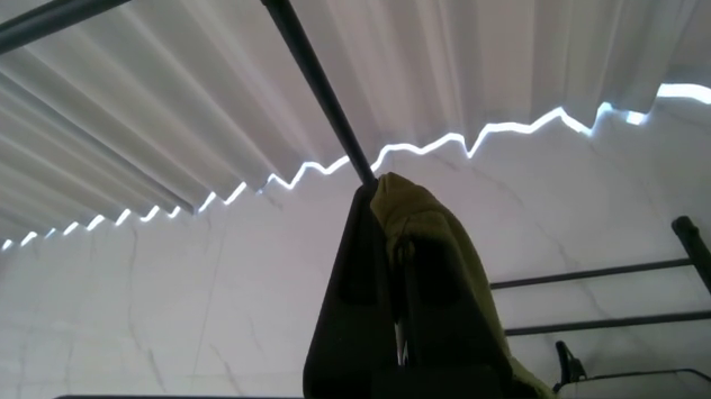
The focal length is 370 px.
So how far away from us is the spot at (194,30) in this picture? Round it. Spell it out.
one hundred five centimetres
Depth reading at the spot at (16,195)? Round it. Spell it out.
one hundred seventy centimetres
Based on this photo, what's the distance between the spot at (194,30) and the spot at (16,195)? Round it. Spell it out.
one hundred forty centimetres
Kindly provide the distance between the spot at (680,182) and the spot at (653,196). Round it. Spell it out.
nine centimetres
Looking at this photo, is the spot at (680,182) or the spot at (522,145) farther from where the picture was taken?
the spot at (522,145)
